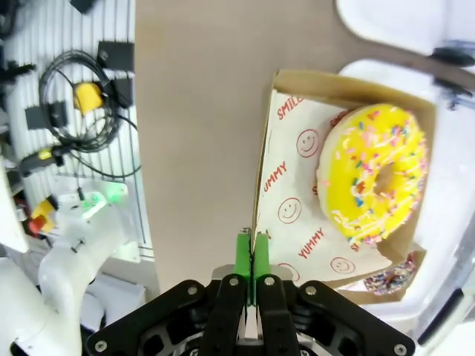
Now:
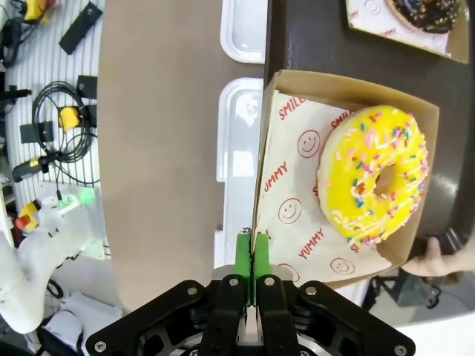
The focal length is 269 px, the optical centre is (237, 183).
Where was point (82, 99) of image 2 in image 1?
[105, 72]
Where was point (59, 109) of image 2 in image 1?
[74, 86]
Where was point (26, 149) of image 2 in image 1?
[34, 137]
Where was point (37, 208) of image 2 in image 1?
[54, 208]
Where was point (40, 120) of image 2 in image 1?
[50, 100]
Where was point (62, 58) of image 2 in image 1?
[75, 20]
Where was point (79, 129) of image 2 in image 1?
[103, 110]
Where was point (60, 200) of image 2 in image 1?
[82, 200]
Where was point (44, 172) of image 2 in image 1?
[58, 165]
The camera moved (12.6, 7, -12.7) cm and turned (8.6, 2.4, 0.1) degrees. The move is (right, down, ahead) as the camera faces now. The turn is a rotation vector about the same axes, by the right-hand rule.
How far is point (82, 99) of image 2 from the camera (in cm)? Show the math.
Match in image 1: (105, 72)
Lens distortion: too large to triangulate
Depth ≈ 60.5 cm
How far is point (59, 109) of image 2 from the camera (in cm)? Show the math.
Match in image 1: (74, 86)
Lens distortion: too large to triangulate
Depth ≈ 61.9 cm
